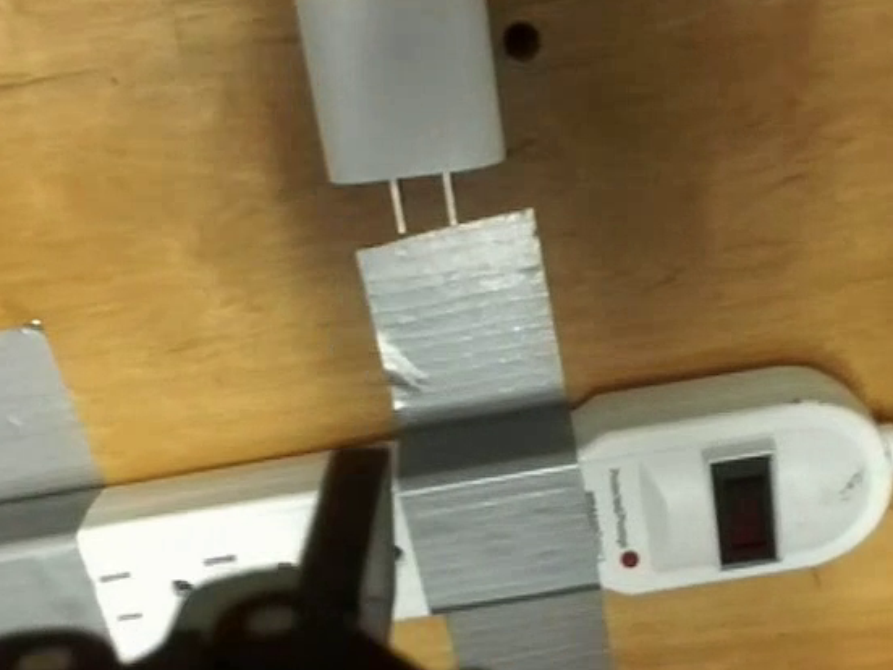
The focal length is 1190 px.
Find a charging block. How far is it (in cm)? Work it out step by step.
Location: (403, 78)
Endpoints: (317, 118), (497, 89)
Apparent size = √((497 - 317)² + (118 - 89)²) = 182 px
Physical size ≈ 4.0 cm
Depth = focal length × physical size / apparent size = 1190 × 4.0 / 182 = 26.2 cm
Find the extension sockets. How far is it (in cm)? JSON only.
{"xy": [199, 533], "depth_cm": 30.7}
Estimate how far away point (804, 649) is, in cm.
36.4
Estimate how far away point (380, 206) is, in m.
0.299
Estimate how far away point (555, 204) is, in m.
0.300
